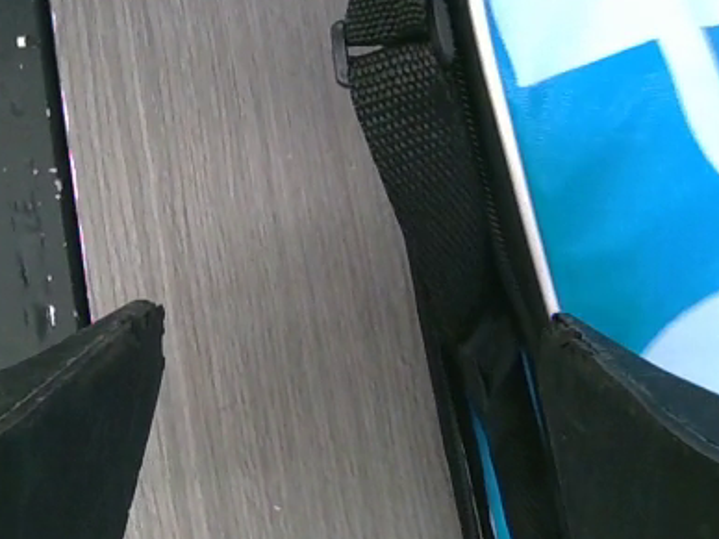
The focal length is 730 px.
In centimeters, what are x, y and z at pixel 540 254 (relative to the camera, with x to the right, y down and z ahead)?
(3.6, -0.3, 14.3)

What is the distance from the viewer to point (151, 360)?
0.14 m

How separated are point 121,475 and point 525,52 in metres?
0.11

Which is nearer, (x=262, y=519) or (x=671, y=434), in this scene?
(x=671, y=434)

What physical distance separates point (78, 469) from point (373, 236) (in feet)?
0.61

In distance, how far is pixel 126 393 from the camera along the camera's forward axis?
12.8 centimetres

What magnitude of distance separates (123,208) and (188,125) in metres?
0.04

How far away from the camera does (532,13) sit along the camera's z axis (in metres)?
0.15

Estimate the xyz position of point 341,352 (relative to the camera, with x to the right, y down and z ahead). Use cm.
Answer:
(-0.7, 3.2, 27.9)

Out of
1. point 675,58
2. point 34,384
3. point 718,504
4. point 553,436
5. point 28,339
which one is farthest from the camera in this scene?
point 28,339

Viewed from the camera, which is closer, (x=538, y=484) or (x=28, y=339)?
(x=538, y=484)

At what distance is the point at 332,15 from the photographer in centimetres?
28.6

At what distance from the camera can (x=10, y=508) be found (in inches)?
3.43

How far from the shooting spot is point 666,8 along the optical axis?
0.16 metres

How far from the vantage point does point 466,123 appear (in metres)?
0.14

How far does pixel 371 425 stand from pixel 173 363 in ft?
0.26

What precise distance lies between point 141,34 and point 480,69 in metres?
0.19

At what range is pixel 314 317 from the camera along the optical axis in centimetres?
27.9

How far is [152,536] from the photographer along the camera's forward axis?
10.63 inches

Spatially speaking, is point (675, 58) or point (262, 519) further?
point (262, 519)

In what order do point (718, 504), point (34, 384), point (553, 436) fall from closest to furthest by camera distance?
point (718, 504) < point (34, 384) < point (553, 436)

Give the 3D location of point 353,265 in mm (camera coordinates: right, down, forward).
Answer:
(-2, -2, 281)

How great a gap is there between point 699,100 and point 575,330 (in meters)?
0.07
